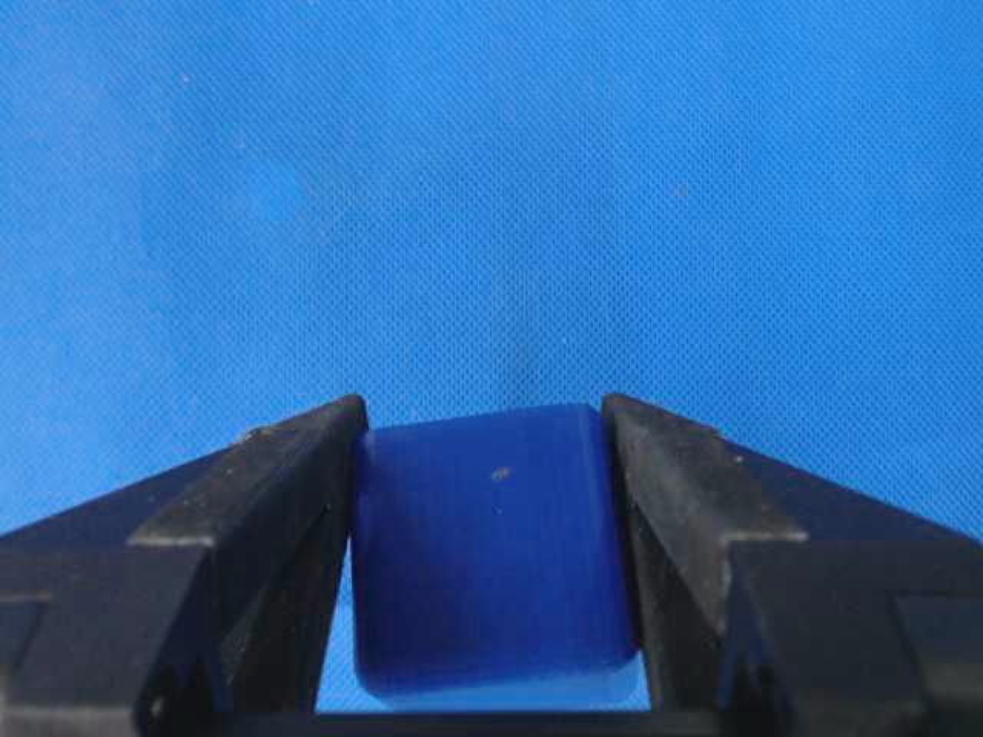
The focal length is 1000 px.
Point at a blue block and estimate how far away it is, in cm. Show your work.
Location: (489, 568)
Opposite edges: (353, 576), (621, 546)
Size in pixels = sqrt((621 - 353)**2 + (576 - 546)**2) = 270 px
True size ~ 3.4 cm
Distance = focal length * true size / size in pixels = 1000 * 3.4 / 270 = 12.6 cm
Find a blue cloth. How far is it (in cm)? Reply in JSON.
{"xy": [704, 208], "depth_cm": 23.1}
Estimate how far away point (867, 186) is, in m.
0.233
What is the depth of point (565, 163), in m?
0.230
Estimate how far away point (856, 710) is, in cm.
7.7
